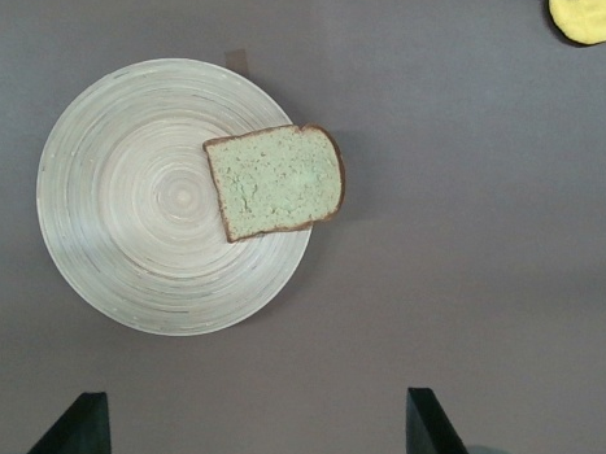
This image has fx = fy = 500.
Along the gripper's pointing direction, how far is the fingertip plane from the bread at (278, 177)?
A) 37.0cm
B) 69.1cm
A

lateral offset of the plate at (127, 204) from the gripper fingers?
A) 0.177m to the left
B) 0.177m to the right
A

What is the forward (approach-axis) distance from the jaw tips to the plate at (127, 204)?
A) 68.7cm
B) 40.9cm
B

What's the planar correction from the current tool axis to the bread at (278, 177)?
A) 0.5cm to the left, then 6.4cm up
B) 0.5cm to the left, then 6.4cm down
A

